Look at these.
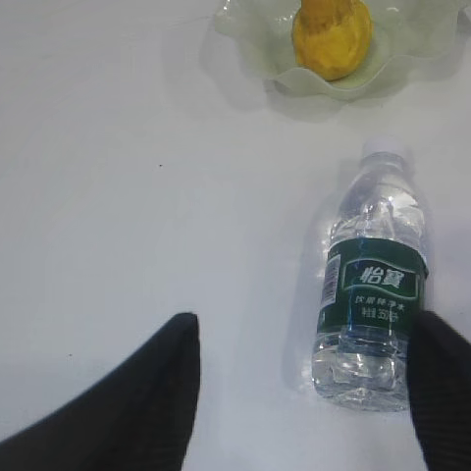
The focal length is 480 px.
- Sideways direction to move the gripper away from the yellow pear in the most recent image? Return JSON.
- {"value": "left"}
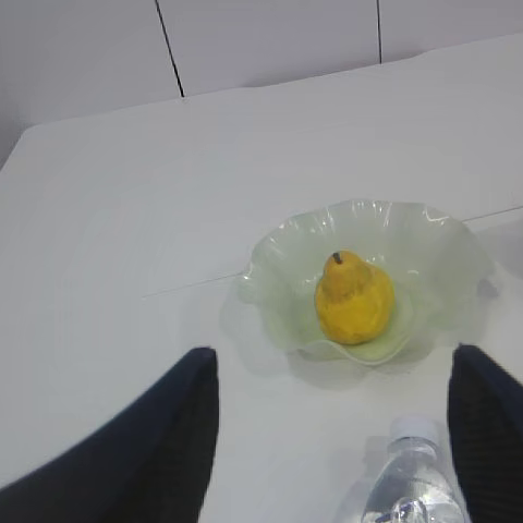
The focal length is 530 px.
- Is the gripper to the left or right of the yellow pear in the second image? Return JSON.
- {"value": "left"}
